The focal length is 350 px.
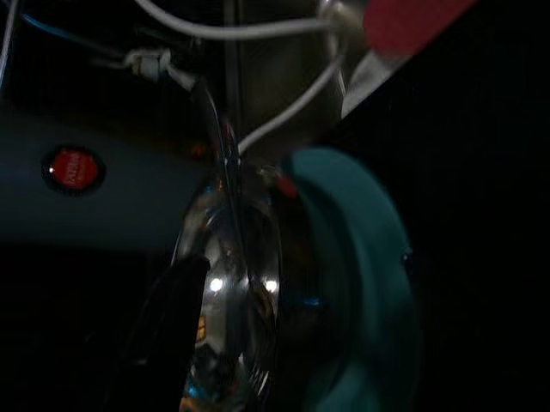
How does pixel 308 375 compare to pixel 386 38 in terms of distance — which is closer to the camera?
pixel 308 375

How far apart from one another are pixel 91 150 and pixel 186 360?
0.29m

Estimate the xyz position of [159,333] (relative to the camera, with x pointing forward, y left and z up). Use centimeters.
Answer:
(6.9, 2.4, -2.6)

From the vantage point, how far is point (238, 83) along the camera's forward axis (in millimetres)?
483

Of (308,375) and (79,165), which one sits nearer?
(308,375)

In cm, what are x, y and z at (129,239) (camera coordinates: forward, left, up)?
(33.6, 14.3, -3.3)

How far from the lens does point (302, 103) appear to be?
447 mm

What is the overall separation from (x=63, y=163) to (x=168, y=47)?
27.2 centimetres

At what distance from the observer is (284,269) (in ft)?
0.37

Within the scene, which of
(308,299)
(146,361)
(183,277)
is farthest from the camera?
(308,299)

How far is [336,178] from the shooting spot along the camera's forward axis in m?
0.16

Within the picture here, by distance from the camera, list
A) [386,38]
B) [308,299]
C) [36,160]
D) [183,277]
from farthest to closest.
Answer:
[386,38] → [36,160] → [308,299] → [183,277]

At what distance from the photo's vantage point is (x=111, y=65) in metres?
0.49

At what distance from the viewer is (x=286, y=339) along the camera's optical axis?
0.11 meters

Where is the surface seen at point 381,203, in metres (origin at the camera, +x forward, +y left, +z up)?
(0.142, -0.042, 0.001)

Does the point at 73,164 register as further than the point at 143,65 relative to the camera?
No

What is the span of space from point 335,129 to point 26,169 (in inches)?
9.78

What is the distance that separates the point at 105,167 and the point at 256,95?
0.24m

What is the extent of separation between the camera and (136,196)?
325 mm

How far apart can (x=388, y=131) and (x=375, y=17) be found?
314 mm

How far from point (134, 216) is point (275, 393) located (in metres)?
0.26

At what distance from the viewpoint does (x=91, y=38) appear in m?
0.47

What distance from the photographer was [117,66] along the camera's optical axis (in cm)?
49.4
